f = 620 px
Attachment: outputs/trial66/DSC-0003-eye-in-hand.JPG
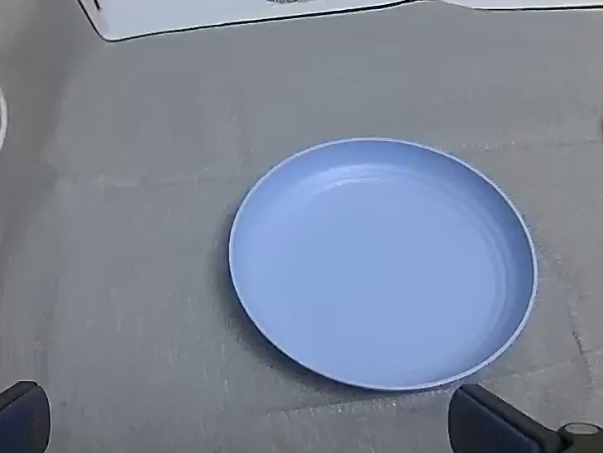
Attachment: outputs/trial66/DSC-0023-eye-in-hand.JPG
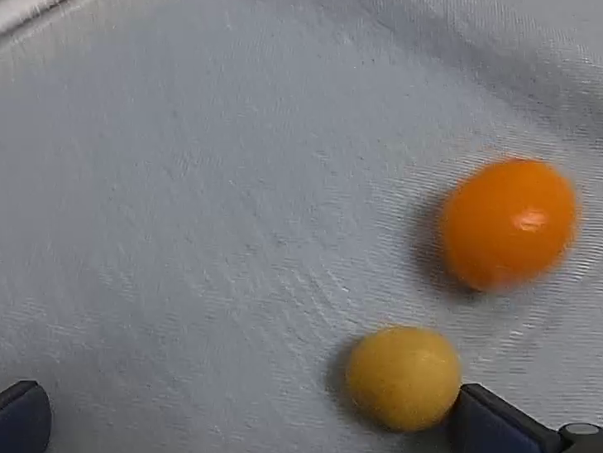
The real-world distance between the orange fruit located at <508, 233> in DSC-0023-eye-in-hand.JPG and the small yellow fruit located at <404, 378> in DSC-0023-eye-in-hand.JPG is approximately 1.8 in.
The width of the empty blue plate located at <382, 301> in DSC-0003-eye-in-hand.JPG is 7.9 in.
